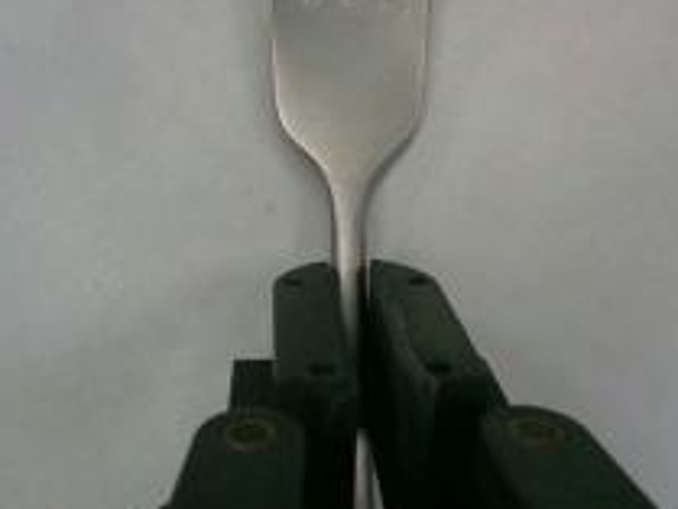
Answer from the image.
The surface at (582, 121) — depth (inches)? It's about 4.7 in away.
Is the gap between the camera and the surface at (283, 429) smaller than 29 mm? No
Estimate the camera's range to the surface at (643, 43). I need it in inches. I'd say 4.7 in.
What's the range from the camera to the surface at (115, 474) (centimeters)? 11.0 cm.
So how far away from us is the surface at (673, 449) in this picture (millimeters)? Around 119 mm.
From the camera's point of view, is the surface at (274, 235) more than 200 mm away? No
